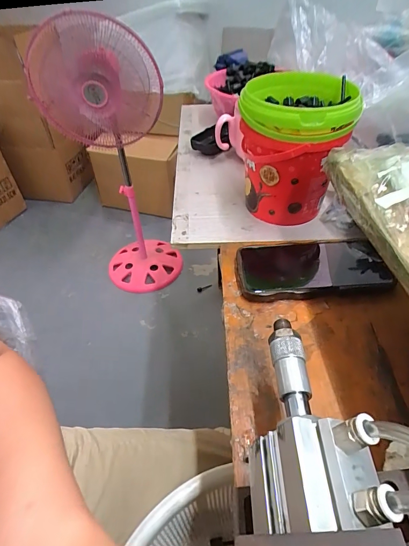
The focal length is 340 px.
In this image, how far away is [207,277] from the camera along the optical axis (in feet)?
4.48

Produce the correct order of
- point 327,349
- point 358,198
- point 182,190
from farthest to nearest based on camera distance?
point 182,190
point 327,349
point 358,198

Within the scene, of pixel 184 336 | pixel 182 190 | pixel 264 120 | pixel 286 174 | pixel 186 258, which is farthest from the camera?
pixel 186 258

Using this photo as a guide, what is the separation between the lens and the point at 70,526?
0.551ft

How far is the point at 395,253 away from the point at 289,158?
196 millimetres

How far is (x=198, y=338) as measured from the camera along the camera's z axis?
118.0cm

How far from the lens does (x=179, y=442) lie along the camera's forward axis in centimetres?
45.9

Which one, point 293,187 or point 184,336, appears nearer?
point 293,187

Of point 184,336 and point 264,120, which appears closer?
point 264,120

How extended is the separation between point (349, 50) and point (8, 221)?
1702 millimetres

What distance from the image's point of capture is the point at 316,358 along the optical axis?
31.8 centimetres

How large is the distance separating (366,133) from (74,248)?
135.8cm

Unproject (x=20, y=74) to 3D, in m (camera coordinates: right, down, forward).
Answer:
(-0.774, -0.835, 1.430)

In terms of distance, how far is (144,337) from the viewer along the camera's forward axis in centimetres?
122.9

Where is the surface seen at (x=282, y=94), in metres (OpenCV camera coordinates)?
(0.103, -0.236, 0.450)

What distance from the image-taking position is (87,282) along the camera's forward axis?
1.39 meters

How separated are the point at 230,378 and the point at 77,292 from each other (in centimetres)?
120.7

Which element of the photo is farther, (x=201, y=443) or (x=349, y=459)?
(x=201, y=443)

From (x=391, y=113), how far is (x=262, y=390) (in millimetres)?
391

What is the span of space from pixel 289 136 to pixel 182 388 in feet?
3.29

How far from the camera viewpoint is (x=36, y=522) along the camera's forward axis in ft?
0.55

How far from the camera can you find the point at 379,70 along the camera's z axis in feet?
1.45

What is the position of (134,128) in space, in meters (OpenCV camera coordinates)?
(-0.209, -0.435, 1.021)
